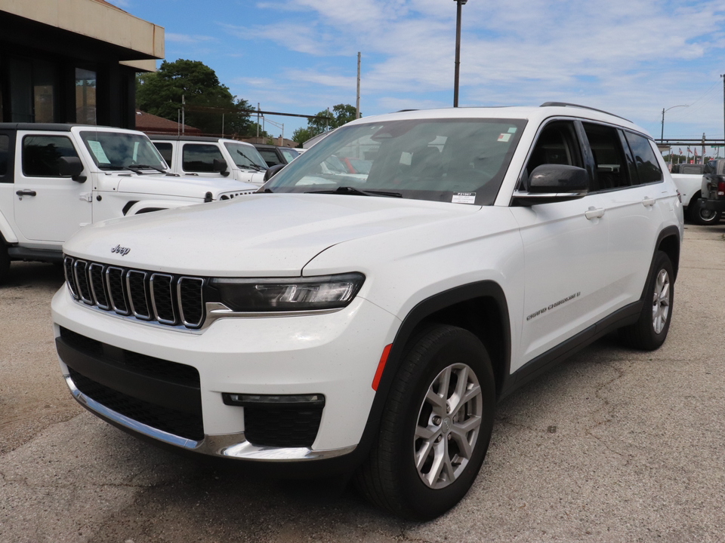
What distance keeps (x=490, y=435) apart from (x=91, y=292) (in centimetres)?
182

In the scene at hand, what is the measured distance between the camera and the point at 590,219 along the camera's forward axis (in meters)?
3.78

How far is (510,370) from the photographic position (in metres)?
3.11

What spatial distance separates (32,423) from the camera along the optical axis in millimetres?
3656

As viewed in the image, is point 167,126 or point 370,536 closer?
point 370,536

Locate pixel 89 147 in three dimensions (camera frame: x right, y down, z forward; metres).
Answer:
(-3.18, -1.45, 7.73)

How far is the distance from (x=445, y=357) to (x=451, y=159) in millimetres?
1283

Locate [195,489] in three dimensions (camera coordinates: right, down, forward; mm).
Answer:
(-739, 967, 2943)

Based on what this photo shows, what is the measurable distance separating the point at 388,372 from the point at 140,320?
954 mm

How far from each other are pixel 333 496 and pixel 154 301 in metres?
1.16

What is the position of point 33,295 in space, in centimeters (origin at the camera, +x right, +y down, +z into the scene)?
(-358, 26, 721)

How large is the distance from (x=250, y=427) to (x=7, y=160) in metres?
6.80

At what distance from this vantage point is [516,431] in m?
3.63

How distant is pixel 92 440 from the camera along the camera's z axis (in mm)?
3447

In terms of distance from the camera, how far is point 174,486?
297cm

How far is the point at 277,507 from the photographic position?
2.80 meters

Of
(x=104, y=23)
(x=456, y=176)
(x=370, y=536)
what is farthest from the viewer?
(x=104, y=23)

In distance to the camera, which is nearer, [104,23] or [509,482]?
[509,482]

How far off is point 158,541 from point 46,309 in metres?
4.64

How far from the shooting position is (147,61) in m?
18.7

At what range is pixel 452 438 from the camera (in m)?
2.74

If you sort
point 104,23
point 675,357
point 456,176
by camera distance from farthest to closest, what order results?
point 104,23 → point 675,357 → point 456,176

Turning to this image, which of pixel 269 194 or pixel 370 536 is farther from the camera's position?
pixel 269 194
